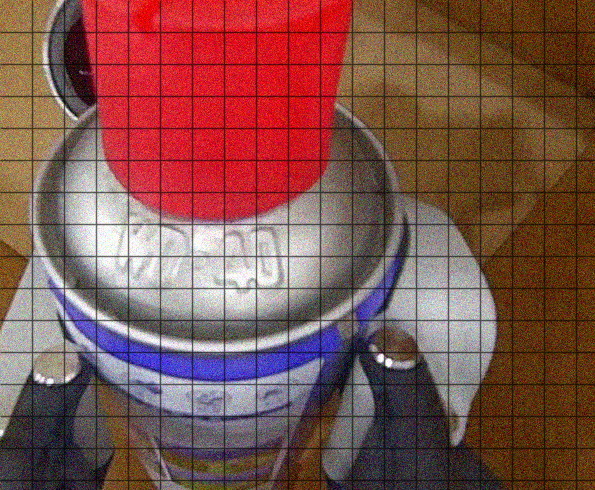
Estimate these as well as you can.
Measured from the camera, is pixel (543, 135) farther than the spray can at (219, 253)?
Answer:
yes
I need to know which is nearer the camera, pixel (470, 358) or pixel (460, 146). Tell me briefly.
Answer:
It looks like pixel (470, 358) is nearer.
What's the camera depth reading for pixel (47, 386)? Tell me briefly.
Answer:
Close to 8.2 cm.
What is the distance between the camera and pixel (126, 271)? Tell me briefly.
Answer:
About 7.3 cm from the camera.
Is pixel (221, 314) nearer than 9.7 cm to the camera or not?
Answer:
yes
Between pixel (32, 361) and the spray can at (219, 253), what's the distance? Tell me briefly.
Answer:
roughly 4.6 cm
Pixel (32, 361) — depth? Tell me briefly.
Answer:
8.7 cm.
